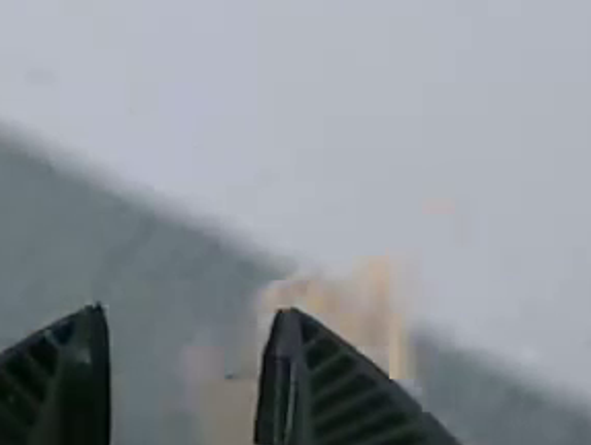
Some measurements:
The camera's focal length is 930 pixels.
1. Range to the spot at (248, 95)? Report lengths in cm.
52.7
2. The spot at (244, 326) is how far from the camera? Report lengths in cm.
49.8
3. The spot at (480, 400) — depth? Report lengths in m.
0.489
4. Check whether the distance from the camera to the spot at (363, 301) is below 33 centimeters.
no
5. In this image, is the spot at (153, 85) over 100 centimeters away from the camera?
no
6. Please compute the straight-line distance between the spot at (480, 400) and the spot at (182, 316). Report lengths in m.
0.156
